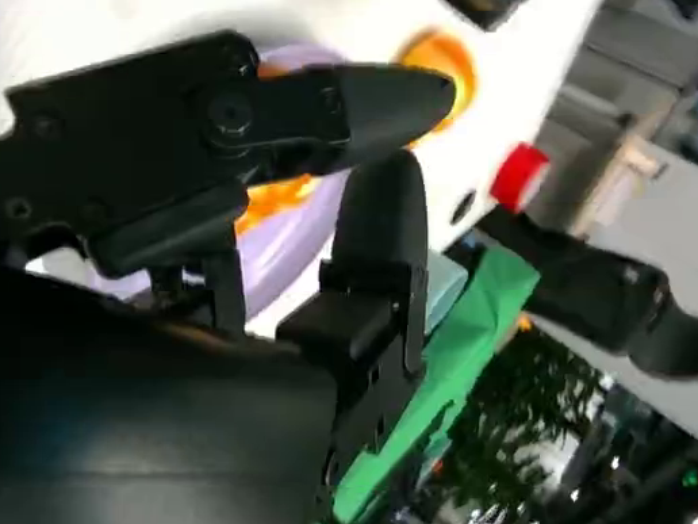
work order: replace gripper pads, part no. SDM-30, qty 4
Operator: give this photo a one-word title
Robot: robotics
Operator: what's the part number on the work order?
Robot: the part number is SDM-30.
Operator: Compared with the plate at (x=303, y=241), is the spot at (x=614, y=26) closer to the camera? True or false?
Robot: false
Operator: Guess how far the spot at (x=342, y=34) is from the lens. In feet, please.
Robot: roughly 1.0 ft
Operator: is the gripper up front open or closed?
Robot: closed or nearly closed
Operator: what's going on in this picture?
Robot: a black robot gripper is over a white table with a purple dish and some orange stuff, with green material and another black arm-like part off to the side.
